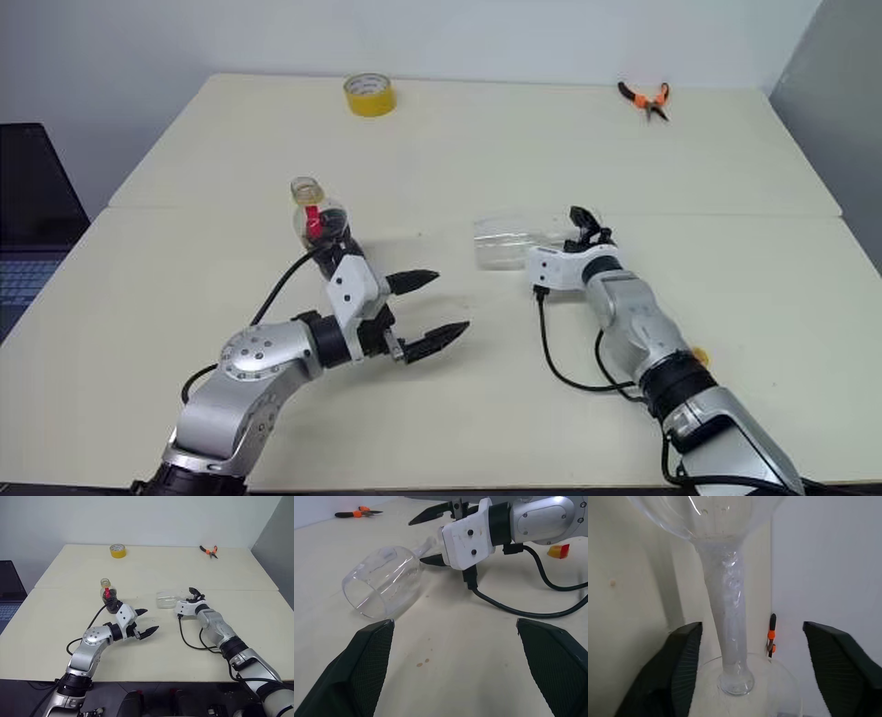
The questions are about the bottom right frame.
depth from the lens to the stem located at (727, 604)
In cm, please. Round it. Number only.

9

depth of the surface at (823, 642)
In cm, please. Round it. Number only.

8

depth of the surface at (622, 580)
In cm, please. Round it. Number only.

8

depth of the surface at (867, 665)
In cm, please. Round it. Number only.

7

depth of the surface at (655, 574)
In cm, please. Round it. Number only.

11

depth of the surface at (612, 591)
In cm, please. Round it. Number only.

8

